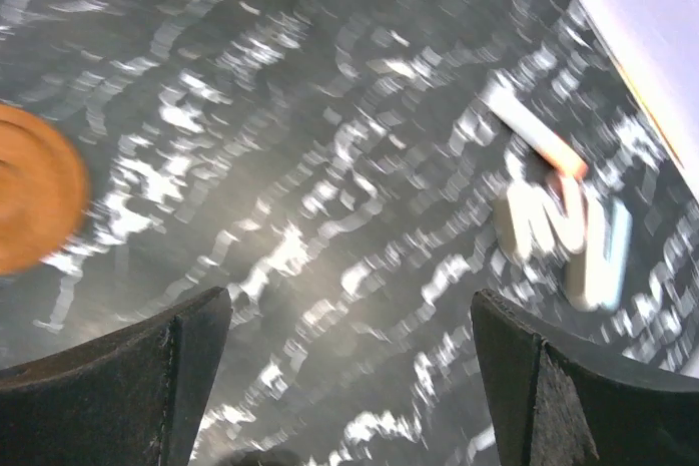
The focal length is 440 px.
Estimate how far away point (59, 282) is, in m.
0.29
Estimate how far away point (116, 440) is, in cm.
8.3
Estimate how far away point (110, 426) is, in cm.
8.1
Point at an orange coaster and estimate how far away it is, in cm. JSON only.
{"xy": [5, 185], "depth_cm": 27.8}
